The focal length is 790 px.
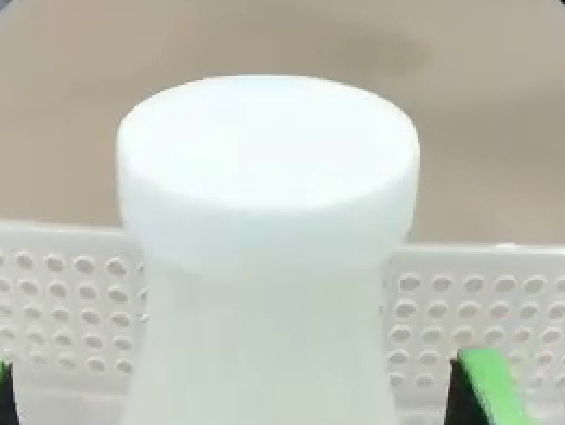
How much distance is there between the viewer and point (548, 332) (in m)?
0.292

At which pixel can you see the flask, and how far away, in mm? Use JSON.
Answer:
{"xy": [271, 315], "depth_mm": 119}

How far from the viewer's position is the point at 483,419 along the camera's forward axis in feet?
0.414

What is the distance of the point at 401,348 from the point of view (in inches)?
11.68

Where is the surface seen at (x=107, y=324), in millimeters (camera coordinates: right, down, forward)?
(-67, 43, 293)

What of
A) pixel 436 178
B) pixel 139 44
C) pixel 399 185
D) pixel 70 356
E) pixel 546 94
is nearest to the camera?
pixel 399 185

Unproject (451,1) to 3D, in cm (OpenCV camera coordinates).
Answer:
(18.0, -22.0, 79.2)

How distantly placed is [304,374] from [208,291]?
2.1 centimetres

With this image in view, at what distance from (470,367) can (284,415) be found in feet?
0.121

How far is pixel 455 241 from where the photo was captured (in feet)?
1.374

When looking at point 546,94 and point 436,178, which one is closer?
point 436,178

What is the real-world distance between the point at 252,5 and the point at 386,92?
0.232m

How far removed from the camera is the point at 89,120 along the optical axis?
527mm

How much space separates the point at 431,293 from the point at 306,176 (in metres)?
0.180

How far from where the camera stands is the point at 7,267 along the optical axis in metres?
0.281

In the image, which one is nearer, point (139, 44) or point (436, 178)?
point (436, 178)

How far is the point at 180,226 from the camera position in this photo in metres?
0.113

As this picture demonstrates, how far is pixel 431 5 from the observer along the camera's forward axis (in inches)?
30.72
